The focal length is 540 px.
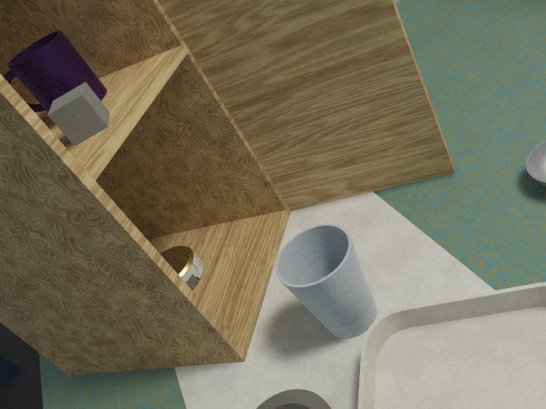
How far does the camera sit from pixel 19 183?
0.508 metres

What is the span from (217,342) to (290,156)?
0.269 m

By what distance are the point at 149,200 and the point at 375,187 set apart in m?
0.357

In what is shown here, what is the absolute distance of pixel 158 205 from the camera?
0.871 meters

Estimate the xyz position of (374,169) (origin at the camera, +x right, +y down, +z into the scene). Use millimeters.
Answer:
(138, -48, 728)

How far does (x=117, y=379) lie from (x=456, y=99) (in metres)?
0.640

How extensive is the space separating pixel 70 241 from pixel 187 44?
27.2cm

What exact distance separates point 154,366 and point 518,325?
44.5 cm

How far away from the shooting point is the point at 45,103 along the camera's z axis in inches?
24.60

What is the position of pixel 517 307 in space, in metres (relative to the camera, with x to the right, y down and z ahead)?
(0.237, 0.101, 0.511)

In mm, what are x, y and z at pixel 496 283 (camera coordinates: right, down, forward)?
(234, 83, 551)

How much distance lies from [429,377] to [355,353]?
0.090 meters

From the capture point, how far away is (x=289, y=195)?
794 mm

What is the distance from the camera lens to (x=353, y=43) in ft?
2.008

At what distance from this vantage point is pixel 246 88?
684 millimetres

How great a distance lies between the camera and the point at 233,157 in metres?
0.761

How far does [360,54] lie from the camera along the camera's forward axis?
24.40 inches

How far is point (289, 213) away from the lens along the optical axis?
0.813 metres
